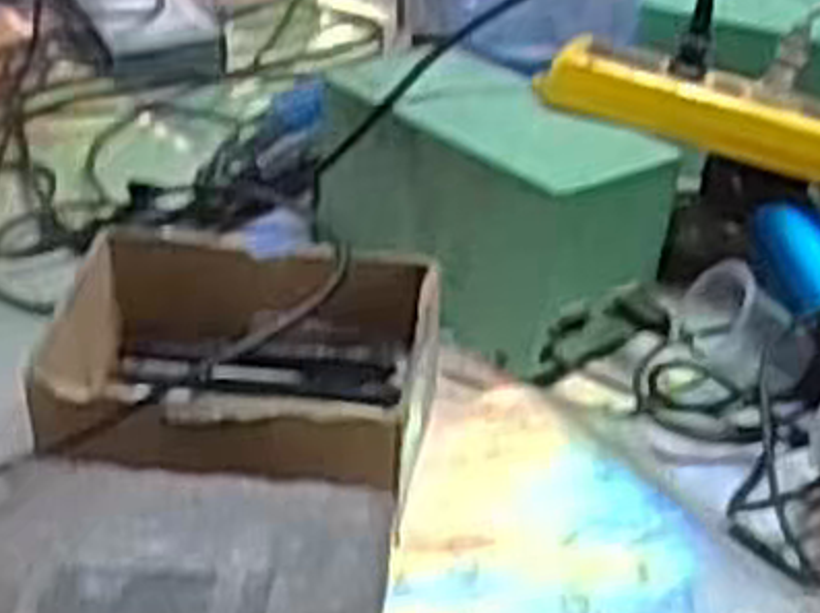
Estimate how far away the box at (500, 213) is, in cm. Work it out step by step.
Opposite edges: (322, 122), (654, 278)
Actual size ≈ 18.2 cm
Size in the image = sqrt((654 - 322)^2 + (278 - 122)^2) = 367 px
Focal length ≈ 1620 px
Depth = focal length * actual size / size in the image = 1620 * 18.2 / 367 = 80.3 cm
